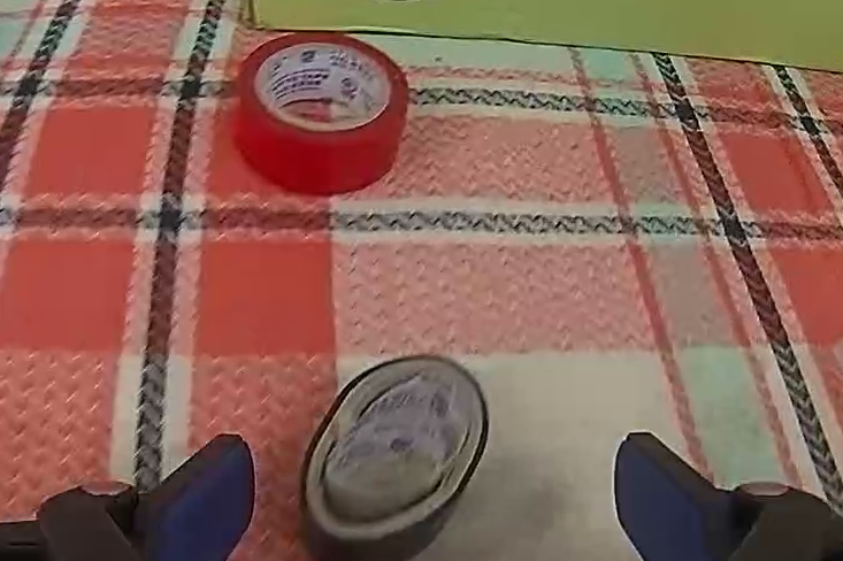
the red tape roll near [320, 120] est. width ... 4 centimeters
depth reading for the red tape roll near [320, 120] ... 22 centimeters
